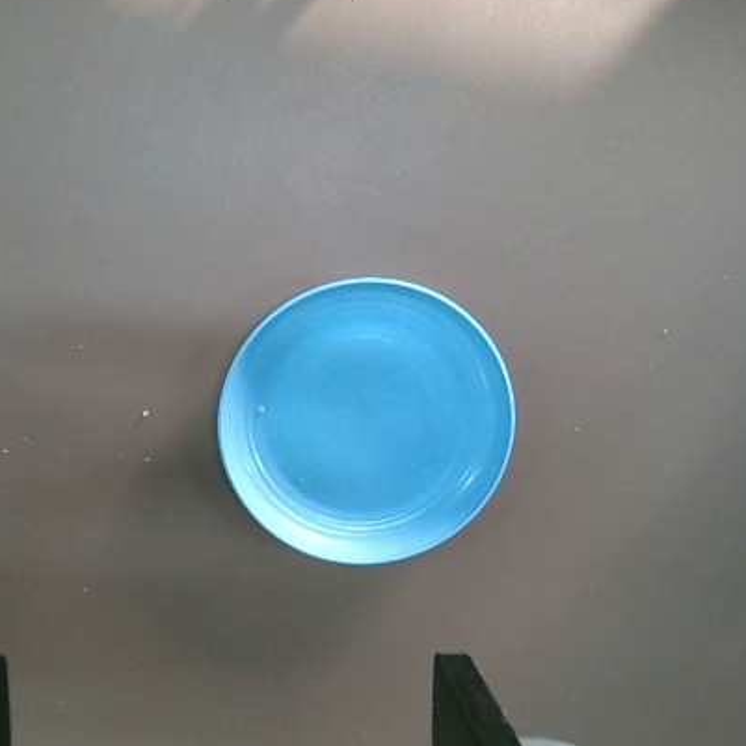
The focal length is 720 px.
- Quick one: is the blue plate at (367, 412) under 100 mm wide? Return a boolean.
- false
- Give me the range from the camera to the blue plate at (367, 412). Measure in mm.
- ~499 mm
